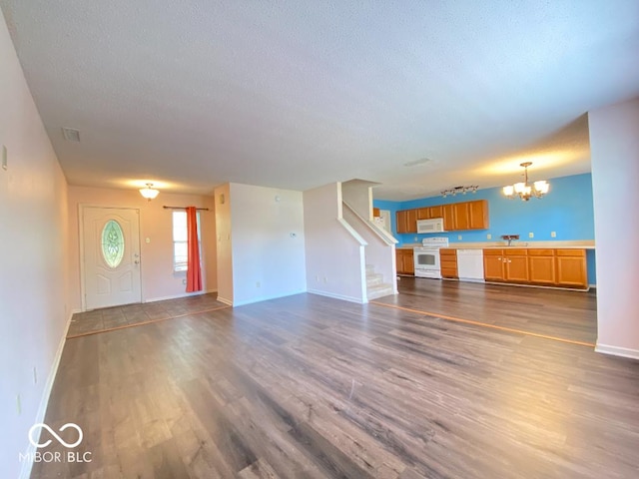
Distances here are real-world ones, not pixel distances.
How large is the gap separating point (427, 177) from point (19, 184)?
5.39 m

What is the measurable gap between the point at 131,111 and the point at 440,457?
131 inches

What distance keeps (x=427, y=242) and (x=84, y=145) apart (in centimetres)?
758

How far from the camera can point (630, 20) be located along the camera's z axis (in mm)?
1515

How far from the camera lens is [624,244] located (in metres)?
2.50

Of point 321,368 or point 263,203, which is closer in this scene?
point 321,368

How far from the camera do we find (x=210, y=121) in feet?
8.32

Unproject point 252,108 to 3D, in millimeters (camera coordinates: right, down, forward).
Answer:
(-581, -1132, 2330)

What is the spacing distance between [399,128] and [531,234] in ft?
17.9

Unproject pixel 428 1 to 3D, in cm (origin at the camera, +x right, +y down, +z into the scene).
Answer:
(55, -119, 135)

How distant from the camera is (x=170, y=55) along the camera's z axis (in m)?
1.66

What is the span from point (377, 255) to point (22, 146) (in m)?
5.70

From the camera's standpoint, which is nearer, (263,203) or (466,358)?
(466,358)

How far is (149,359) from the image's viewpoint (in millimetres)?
2900

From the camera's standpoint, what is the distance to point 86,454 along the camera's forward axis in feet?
5.24

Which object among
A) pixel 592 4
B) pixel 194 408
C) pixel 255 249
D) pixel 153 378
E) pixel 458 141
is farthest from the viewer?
pixel 255 249

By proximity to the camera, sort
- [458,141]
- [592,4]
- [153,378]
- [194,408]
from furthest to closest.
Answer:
[458,141]
[153,378]
[194,408]
[592,4]

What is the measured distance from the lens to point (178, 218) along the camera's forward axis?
20.7ft

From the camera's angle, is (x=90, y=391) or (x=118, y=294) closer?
(x=90, y=391)

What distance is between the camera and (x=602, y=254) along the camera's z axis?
8.52ft

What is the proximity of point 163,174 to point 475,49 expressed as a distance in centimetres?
435

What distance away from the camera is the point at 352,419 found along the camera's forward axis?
1830mm

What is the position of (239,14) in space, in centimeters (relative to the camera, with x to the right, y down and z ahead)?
(-41, -115, 138)
